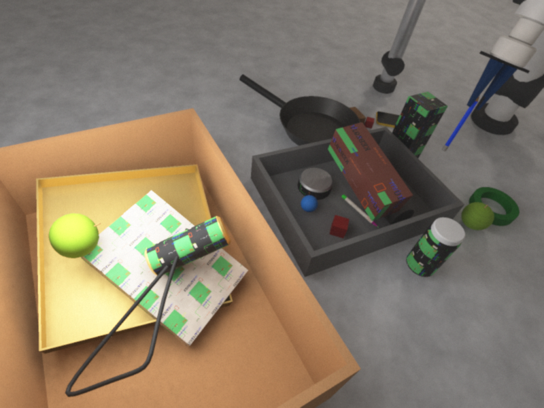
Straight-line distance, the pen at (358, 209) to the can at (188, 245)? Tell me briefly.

It's about 17.3in.

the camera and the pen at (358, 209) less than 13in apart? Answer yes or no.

no

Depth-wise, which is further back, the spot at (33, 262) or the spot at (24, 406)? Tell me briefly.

That would be the spot at (33, 262).

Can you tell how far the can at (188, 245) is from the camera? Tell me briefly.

Its depth is about 21.4in.

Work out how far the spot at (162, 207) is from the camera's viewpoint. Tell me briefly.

It's 25.0in away.

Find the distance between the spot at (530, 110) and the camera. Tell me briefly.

I'd say 48.3in.

